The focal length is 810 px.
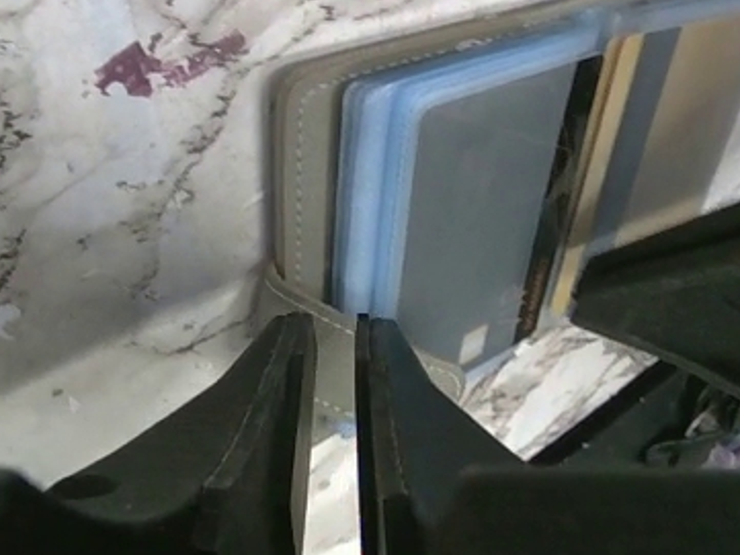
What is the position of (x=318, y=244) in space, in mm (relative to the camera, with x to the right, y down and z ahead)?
(-10, -7, 161)

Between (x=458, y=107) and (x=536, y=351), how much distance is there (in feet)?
0.419

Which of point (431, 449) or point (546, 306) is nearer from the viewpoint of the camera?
point (431, 449)

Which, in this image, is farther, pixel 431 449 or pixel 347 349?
pixel 347 349

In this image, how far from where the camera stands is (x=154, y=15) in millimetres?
119

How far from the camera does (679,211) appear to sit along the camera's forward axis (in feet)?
0.806

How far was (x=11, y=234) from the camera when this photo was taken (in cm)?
12.5

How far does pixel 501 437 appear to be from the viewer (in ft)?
0.938

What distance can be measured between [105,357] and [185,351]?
0.057ft

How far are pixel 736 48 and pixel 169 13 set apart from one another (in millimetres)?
159

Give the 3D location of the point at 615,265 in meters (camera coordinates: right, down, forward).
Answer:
(0.059, -0.003, 0.193)

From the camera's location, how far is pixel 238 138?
14.2 cm

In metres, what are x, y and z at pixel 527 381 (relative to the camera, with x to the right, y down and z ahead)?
(0.053, 0.035, 0.274)

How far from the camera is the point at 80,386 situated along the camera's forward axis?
152 millimetres

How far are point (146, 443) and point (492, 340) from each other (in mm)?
142

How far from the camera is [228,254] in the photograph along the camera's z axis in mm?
156

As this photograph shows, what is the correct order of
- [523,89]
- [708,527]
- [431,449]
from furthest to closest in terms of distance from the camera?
1. [523,89]
2. [431,449]
3. [708,527]

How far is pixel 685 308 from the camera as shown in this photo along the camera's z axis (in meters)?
0.186

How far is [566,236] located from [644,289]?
30 mm

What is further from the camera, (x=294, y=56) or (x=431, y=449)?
(x=294, y=56)

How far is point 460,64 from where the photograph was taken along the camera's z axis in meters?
0.152

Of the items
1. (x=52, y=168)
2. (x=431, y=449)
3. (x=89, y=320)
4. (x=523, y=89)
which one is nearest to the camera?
(x=431, y=449)

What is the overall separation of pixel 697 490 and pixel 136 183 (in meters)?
0.116
